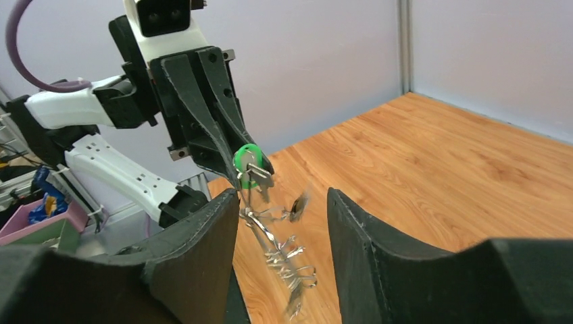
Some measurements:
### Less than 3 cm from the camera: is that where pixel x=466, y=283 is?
No.

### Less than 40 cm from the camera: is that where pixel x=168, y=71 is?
Yes.

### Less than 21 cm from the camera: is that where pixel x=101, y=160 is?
No.

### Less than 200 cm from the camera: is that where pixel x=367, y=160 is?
Yes.

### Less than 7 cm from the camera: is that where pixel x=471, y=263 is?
Yes.

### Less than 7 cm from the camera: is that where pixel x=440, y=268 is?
Yes.

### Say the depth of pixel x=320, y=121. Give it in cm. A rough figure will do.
92 cm.

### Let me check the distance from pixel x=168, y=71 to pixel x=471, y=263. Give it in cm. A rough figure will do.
24 cm.

